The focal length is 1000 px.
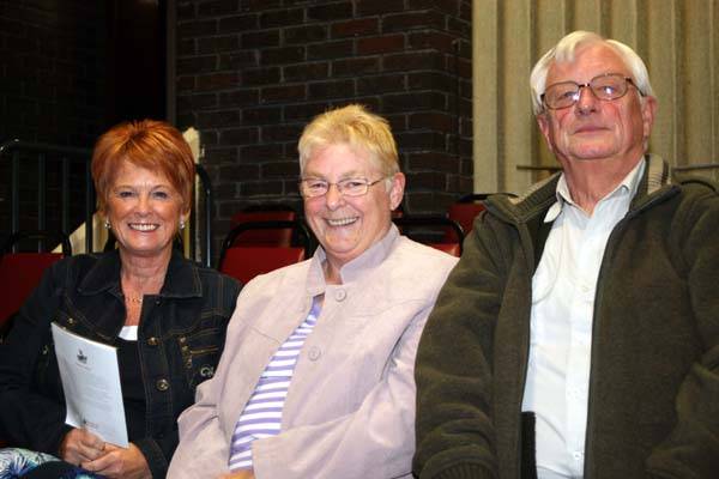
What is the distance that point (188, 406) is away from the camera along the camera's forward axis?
255cm

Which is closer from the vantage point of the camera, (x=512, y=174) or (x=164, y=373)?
(x=164, y=373)

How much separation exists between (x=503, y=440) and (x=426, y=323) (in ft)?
1.01

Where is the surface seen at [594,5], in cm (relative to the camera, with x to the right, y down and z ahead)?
(131, -131, 555)

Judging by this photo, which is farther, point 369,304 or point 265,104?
point 265,104

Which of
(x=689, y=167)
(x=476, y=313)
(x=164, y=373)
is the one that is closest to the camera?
(x=476, y=313)

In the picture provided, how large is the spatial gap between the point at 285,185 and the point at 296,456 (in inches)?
143

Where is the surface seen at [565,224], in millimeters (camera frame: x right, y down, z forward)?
(455, -33, 2205)

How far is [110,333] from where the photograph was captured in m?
2.57

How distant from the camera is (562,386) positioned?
204 centimetres

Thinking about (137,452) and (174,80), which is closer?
(137,452)

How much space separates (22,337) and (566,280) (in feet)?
4.71

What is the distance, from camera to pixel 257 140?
580 cm

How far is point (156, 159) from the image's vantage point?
2645mm

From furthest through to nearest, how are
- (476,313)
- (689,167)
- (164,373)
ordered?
(689,167)
(164,373)
(476,313)

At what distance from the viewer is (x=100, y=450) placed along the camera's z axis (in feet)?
7.85

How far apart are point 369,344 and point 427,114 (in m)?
3.16

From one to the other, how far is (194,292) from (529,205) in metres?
0.92

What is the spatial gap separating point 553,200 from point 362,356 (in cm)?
56

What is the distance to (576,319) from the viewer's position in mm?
2049

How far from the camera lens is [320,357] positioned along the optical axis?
7.29ft

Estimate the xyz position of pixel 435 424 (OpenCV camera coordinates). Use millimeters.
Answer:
(151, 368, 1979)

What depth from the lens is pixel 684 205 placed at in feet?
6.54
